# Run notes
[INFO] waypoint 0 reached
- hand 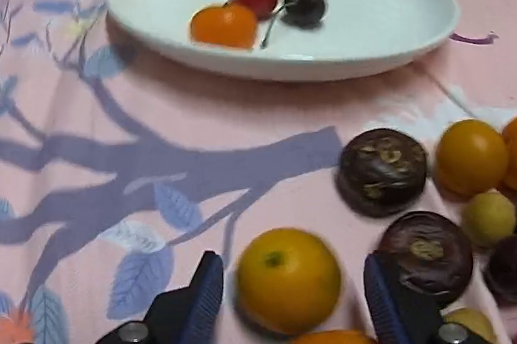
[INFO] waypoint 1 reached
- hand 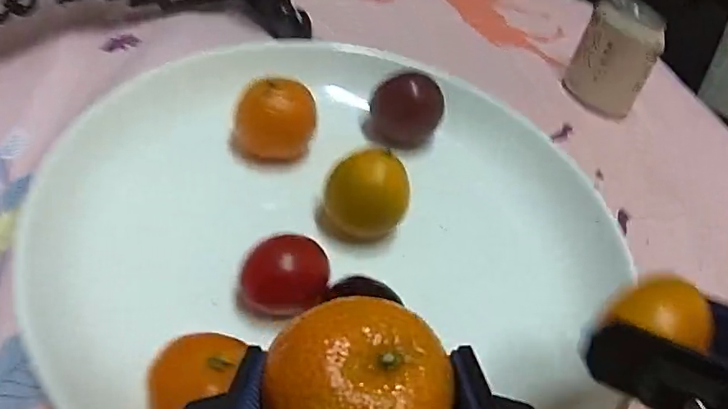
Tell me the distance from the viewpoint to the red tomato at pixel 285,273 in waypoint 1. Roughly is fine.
7 inches
